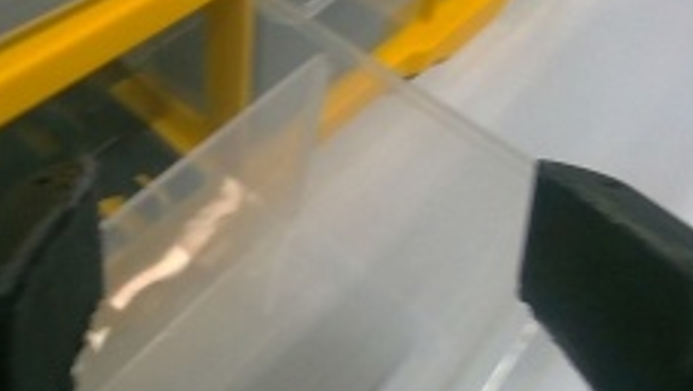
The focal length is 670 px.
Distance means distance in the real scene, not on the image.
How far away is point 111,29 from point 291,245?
130 mm

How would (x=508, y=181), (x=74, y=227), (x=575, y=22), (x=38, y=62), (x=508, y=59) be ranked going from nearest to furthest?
(x=74, y=227)
(x=38, y=62)
(x=508, y=181)
(x=508, y=59)
(x=575, y=22)

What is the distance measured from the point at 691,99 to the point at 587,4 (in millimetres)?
75

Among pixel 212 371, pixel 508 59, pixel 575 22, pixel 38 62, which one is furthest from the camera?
pixel 575 22

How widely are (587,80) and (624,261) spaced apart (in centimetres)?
26.9

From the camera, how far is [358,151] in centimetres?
18.8

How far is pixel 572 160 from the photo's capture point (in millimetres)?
300

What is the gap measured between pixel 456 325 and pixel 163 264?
0.118 m

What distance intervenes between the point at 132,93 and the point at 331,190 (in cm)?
8.6

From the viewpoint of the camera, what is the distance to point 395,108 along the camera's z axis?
6.36 inches

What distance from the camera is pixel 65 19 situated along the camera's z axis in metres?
0.129

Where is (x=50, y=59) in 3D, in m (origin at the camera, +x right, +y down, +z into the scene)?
(-0.059, -0.027, 0.125)

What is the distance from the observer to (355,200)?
0.714ft

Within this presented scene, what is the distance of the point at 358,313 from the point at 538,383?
0.063m

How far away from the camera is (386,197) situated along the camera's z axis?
0.201 m

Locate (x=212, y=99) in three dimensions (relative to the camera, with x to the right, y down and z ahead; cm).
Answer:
(-4.5, -3.2, 21.4)

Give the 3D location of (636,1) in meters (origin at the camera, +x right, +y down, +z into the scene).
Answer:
(0.157, -0.107, 0.381)

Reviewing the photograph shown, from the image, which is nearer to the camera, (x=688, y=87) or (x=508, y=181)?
(x=508, y=181)

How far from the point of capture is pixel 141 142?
0.236 metres

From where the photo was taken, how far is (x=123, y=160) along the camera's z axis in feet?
0.758

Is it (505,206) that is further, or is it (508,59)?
(508,59)

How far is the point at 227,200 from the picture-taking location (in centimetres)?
17.0

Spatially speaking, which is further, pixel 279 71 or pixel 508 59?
pixel 508 59
